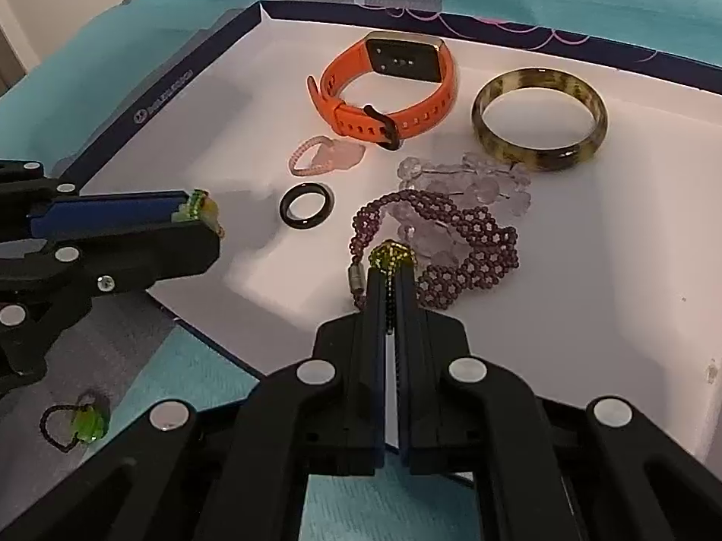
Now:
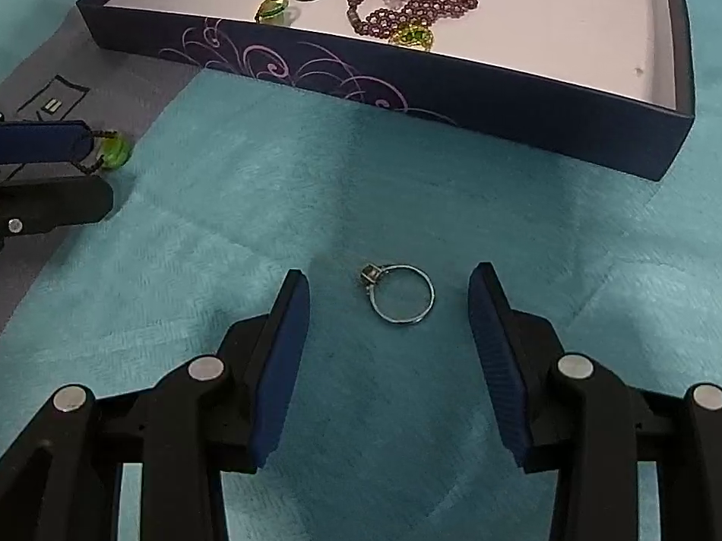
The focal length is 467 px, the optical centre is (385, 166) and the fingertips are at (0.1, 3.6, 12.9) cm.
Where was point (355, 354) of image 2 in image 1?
out of view
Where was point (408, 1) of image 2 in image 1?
[423, 270]
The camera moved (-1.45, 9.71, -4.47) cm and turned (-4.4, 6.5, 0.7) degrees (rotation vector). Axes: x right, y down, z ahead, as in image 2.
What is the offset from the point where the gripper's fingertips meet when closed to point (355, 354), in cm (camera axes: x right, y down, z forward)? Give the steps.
In image 1: out of view, so can't triangulate
Estimated depth ≈ 11.8 cm
Right of the camera ≈ -0.8 cm
Down from the camera ≈ 5.0 cm
Offset = (right, down, depth) - fingertips = (-0.8, 5.0, 11.8) - (0.1, 3.6, 12.9) = (-0.9, 1.4, -1.1) cm
If I closed now, would that point be between the fingertips? maybe
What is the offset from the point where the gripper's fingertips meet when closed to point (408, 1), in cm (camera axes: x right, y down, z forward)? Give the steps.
In image 1: (423, 270)
Lens distortion: small
With the camera's turn undone = (423, 270) rotated by (4.4, -6.5, -0.7) degrees = (371, 233)
Parallax in y = 233 - 1 = 232 px
Pixels from centre = 233 - 166 = 67 px
Depth = (focal length · move down - pixels from centre · move ahead) / parallax = (467 · 9.71 - 67 · (-4.47)) / 232 = (4534.57 - (-299.49)) / 232 = 4834.06 / 232 = 20.8 cm
Right of the camera ≈ 1.1 cm
Down from the camera ≈ -7.7 cm
Offset = (right, down, depth) - fingertips = (1.1, -7.7, 20.8) - (0.1, 3.6, 12.9) = (1.0, -11.3, 7.9) cm
If I closed now, would that point be between the fingertips? no
